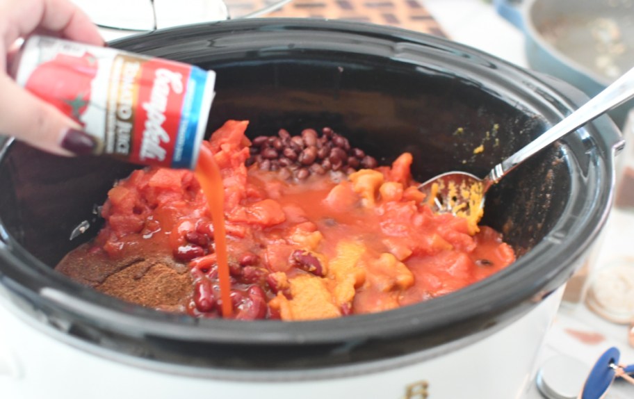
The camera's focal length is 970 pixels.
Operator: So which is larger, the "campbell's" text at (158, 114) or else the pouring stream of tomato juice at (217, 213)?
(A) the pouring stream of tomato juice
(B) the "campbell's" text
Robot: A
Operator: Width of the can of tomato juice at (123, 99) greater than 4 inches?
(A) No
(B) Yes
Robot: A
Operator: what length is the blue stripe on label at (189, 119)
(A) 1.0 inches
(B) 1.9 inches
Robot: B
